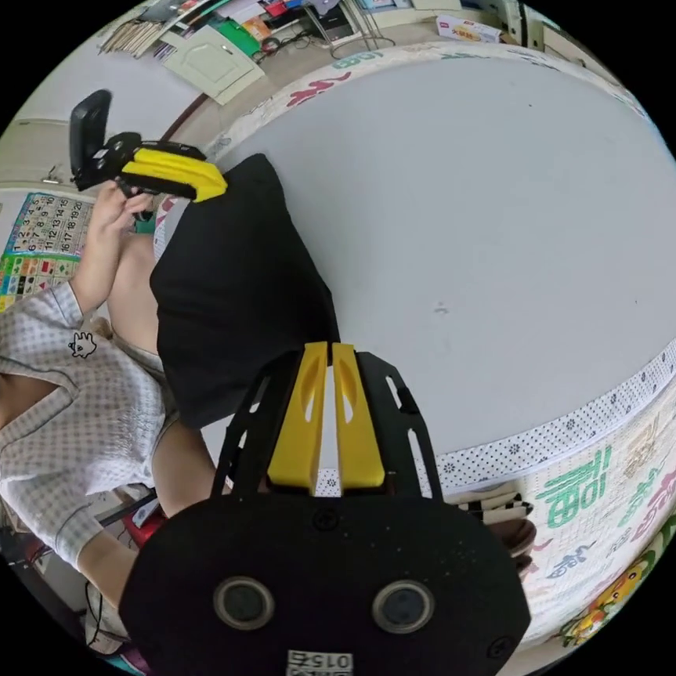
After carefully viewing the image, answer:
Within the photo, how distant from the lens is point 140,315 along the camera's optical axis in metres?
0.36

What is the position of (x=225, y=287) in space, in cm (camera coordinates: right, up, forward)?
(-13.1, 6.1, 23.3)

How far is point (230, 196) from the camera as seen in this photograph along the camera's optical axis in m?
0.22

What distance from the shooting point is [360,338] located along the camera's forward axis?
0.20 metres

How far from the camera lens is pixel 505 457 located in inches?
5.80

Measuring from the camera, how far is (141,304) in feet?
1.15

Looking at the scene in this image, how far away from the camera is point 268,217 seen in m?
0.21

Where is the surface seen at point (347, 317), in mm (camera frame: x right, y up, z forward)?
(9, 19, 200)

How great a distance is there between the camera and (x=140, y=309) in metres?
0.35

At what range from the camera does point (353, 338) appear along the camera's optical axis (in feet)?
0.65

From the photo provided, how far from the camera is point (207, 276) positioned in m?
0.24

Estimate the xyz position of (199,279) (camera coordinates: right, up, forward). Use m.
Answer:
(-0.177, 0.078, 0.245)

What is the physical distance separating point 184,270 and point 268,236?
14.4 cm
